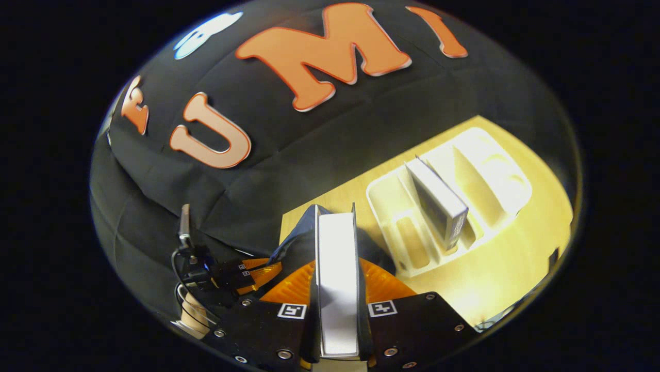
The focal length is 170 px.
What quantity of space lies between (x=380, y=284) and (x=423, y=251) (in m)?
0.374

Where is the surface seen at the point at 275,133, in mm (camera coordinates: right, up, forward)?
(-154, 182, 423)

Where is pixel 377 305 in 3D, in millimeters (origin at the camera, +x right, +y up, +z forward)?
(24, -67, 64)

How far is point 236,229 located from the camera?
69.3cm

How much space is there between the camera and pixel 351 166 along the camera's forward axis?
0.605m

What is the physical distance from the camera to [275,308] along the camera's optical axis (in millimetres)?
61

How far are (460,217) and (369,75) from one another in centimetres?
40.1

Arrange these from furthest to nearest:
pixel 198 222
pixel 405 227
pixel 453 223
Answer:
pixel 198 222
pixel 405 227
pixel 453 223

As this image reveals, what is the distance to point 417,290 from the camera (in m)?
0.335

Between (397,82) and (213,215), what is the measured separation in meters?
0.900

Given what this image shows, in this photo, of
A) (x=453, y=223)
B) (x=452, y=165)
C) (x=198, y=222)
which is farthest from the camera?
(x=198, y=222)

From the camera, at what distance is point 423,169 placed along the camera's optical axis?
10.40 inches

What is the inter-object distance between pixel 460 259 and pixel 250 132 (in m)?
0.696

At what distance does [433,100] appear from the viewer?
388mm

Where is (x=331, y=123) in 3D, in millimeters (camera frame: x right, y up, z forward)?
(4, 213, 431)

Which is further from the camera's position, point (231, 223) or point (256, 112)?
point (231, 223)

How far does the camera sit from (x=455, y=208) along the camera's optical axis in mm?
190

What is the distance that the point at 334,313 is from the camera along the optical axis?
0.300 ft

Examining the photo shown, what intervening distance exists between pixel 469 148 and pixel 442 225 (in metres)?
0.218

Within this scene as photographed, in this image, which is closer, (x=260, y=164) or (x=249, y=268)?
(x=249, y=268)

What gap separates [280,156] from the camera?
0.506m

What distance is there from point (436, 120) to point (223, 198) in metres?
0.926
